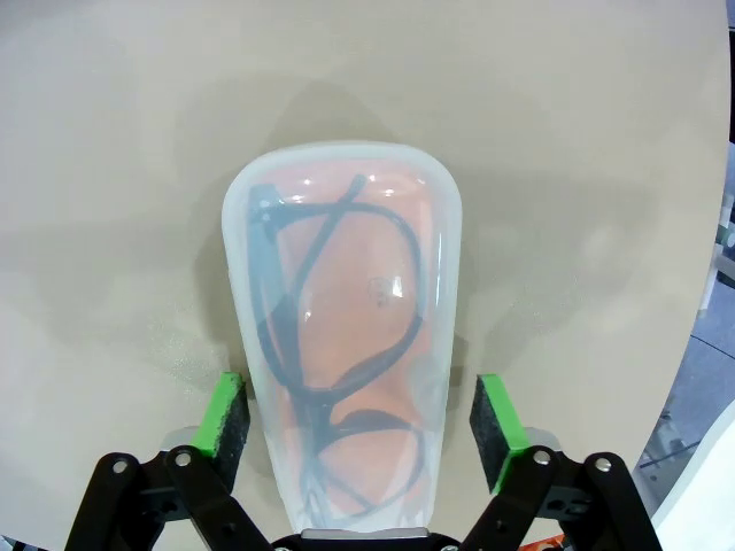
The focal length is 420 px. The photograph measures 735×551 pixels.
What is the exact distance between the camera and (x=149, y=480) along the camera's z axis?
8.6 centimetres

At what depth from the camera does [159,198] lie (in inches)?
4.50

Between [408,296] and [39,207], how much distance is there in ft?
0.419

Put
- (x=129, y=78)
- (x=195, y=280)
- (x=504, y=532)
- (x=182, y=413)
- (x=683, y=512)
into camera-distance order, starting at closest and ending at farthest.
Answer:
(x=504, y=532) → (x=129, y=78) → (x=195, y=280) → (x=182, y=413) → (x=683, y=512)

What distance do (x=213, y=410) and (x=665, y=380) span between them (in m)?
0.210

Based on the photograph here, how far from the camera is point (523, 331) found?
14.8 centimetres

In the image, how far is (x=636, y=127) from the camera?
0.117m

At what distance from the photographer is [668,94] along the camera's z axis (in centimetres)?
11.2

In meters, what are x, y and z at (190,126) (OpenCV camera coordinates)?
(-0.052, -0.045, 0.107)

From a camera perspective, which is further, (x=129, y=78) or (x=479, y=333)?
(x=479, y=333)

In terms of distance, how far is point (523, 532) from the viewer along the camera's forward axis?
2.78 inches

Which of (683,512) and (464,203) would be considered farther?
(683,512)

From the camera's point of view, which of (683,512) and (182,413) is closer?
(182,413)

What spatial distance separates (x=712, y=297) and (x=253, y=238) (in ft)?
5.710

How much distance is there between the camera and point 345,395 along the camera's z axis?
121 millimetres

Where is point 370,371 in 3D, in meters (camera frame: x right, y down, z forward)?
(0.001, 0.025, 0.119)

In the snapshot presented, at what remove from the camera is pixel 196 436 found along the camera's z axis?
0.102 meters

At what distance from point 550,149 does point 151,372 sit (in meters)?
0.162

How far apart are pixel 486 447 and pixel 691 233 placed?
125mm

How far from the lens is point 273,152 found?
110mm

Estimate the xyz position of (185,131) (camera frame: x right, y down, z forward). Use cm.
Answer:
(-5.3, -4.4, 10.7)

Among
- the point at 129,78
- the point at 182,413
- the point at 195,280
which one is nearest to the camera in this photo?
the point at 129,78

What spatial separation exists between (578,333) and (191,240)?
0.146m
